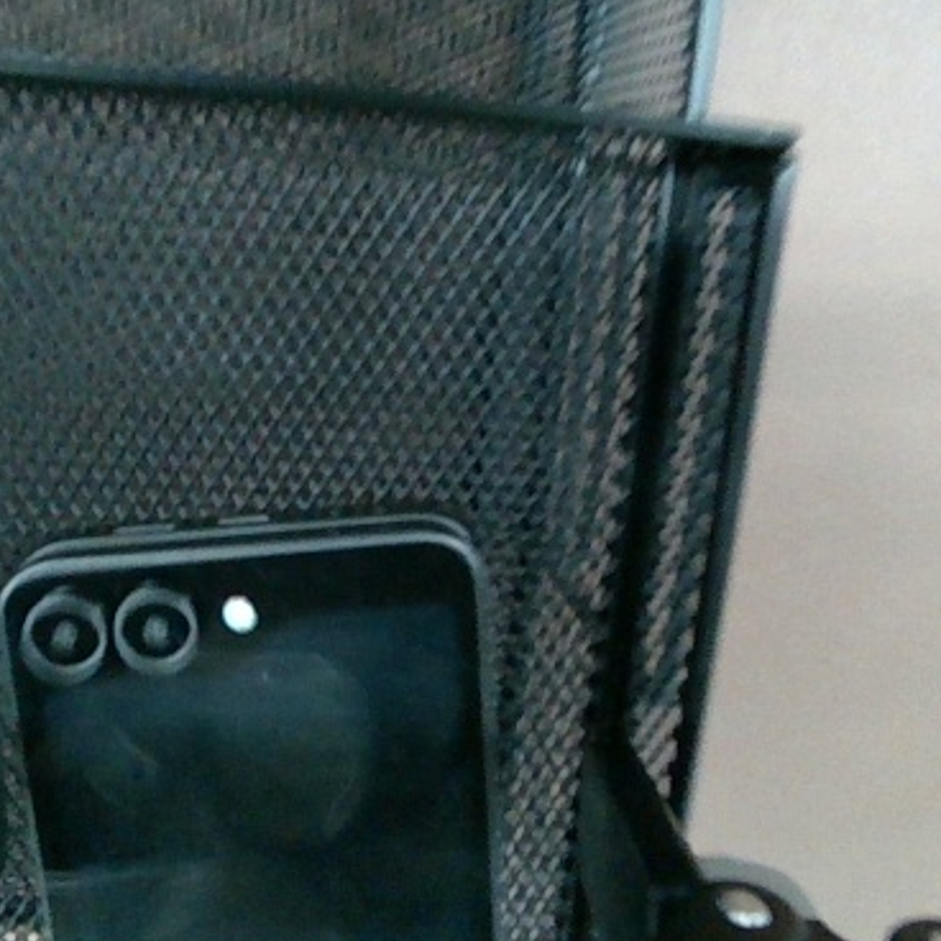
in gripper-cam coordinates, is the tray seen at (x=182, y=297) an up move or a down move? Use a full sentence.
From the wrist cam's viewpoint, getting the tool on the tray means going up.
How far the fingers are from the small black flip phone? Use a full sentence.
Right now, the small black flip phone is 0.011 metres from the gripper tips.
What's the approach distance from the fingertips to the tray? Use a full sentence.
Moving straight along its axis, the tool tip reaches the level of the tray after 0.101 metres.
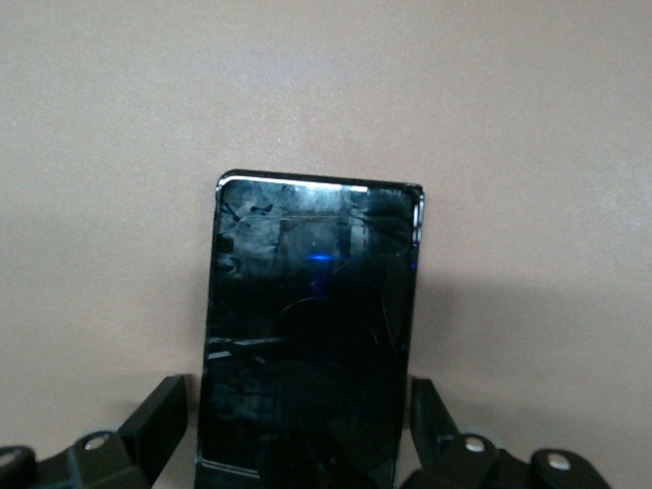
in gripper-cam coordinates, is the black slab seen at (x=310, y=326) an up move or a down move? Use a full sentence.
From the wrist cam's viewpoint, getting the tool on the black slab seen at (x=310, y=326) means going up.
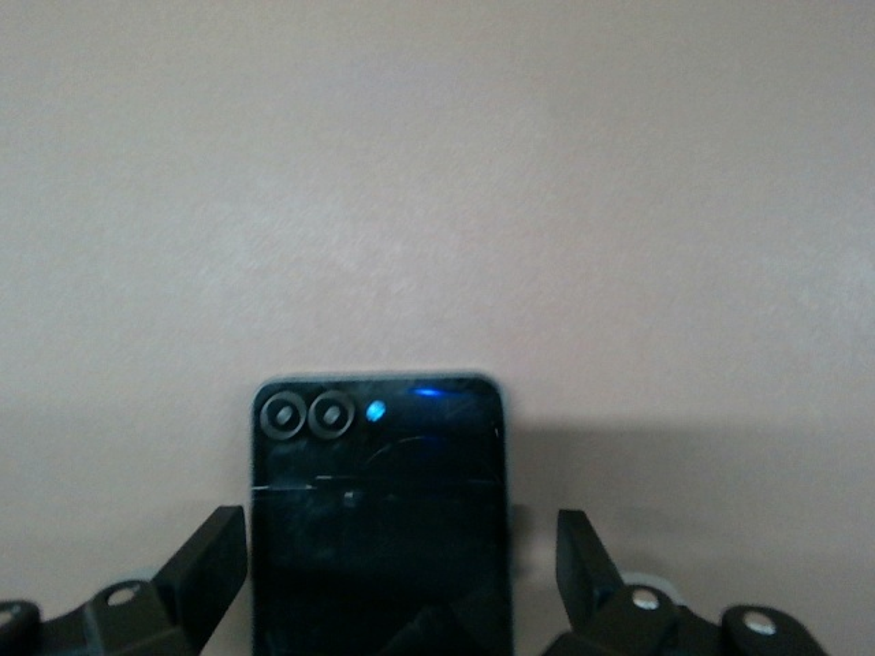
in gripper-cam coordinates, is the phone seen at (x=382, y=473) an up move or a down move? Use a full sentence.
From the wrist cam's viewpoint, getting the tool on the phone seen at (x=382, y=473) means going up.
